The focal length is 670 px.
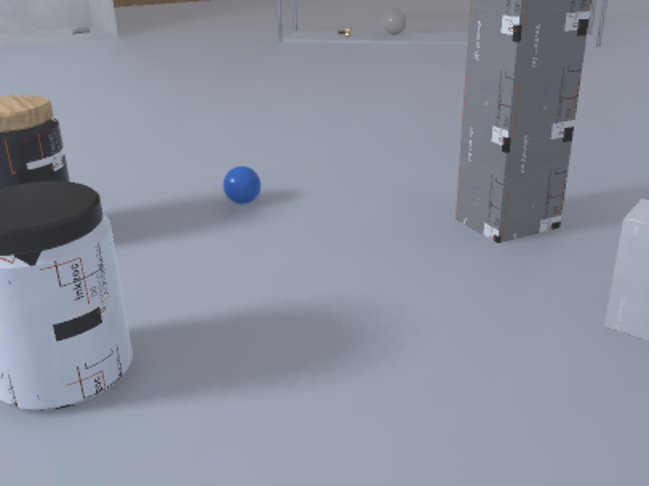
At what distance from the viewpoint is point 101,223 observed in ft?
1.31

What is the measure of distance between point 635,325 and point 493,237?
0.17 meters

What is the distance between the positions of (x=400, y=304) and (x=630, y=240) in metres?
0.17

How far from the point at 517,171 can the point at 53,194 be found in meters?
0.38

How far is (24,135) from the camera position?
1.810ft

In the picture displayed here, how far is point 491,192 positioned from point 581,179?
212mm

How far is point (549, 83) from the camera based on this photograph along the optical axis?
0.56m

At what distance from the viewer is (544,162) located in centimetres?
59.1

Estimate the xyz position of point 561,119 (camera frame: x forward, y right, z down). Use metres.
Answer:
(0.581, 0.208, -0.109)

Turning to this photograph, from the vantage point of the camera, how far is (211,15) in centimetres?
234.7

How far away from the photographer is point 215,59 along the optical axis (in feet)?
4.96

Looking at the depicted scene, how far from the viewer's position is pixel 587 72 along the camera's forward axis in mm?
1304

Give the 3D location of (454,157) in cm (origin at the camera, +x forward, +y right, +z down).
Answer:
(83.5, 16.4, -10.8)

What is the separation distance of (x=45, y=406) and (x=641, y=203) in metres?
0.41

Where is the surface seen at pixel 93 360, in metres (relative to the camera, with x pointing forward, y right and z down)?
(0.401, -0.138, 0.070)

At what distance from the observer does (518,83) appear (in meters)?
0.55

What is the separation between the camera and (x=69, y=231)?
14.54 inches
